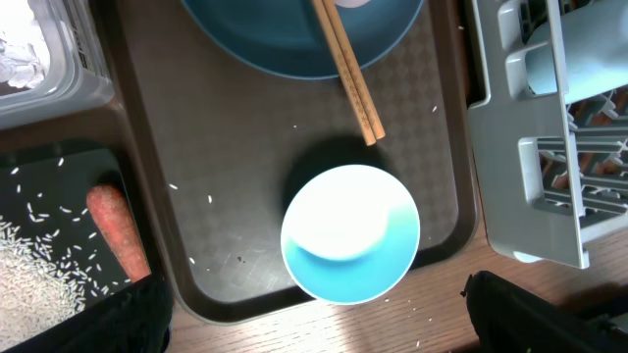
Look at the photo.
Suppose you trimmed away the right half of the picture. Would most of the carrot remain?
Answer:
yes
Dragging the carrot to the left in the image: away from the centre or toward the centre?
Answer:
away from the centre
